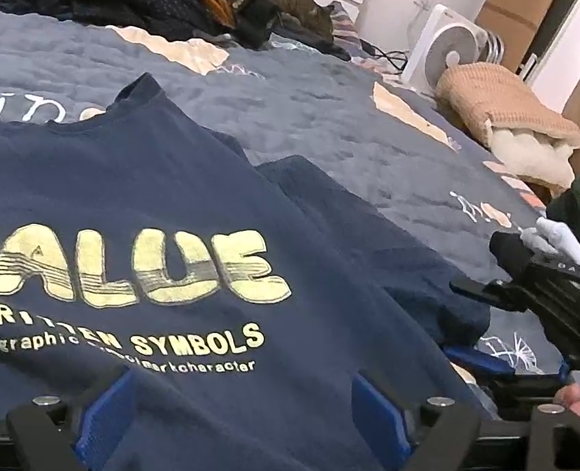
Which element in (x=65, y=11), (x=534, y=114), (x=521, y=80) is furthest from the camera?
(x=521, y=80)

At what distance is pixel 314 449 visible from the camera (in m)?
0.228

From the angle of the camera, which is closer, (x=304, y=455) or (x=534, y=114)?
(x=304, y=455)

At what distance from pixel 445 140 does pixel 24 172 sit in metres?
0.887

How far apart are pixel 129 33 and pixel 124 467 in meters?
0.708

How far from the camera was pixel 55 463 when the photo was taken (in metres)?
0.069

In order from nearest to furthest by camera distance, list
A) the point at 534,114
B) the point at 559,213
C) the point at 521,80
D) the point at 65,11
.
the point at 559,213, the point at 65,11, the point at 534,114, the point at 521,80

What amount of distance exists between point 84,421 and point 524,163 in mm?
1536

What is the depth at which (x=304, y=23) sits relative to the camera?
131.5cm

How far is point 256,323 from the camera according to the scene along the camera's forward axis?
0.290 meters

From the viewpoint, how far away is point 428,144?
0.877 meters

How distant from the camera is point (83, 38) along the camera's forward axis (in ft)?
2.015

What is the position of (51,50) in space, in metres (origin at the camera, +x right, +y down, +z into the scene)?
(-0.281, -0.226, 0.534)

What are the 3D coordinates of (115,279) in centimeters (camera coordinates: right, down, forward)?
(-9.8, 2.5, 27.4)

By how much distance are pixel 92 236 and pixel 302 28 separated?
1140 millimetres

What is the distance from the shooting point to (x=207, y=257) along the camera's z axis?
323 millimetres

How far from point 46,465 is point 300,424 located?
0.184m

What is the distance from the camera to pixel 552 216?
19.86 inches

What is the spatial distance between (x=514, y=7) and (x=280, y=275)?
1927 millimetres

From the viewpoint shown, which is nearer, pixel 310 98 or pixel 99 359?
pixel 99 359

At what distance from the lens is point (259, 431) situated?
8.76 inches

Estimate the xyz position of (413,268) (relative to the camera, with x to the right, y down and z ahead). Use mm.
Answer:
(98, 26, 395)

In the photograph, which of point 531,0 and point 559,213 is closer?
point 559,213
